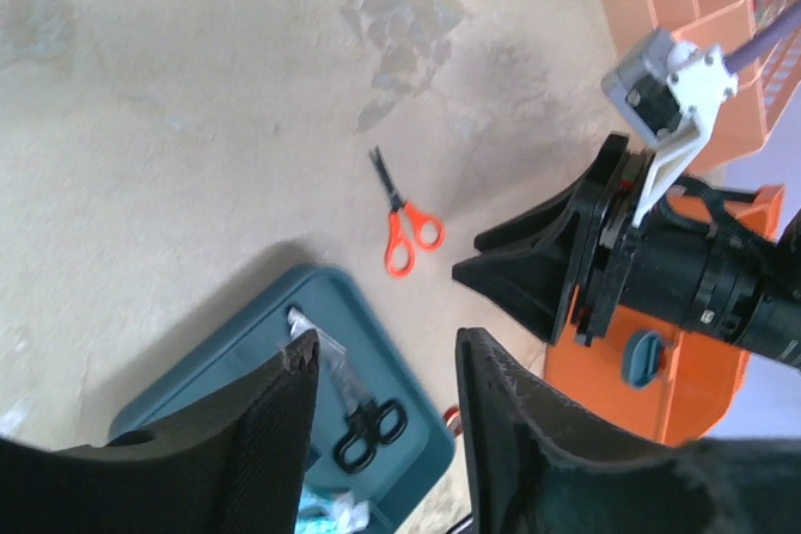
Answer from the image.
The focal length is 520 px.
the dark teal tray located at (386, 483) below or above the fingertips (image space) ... below
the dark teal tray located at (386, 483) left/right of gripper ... left
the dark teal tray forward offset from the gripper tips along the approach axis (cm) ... 5.5
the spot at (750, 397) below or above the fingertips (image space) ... below
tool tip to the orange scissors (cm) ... 22.4
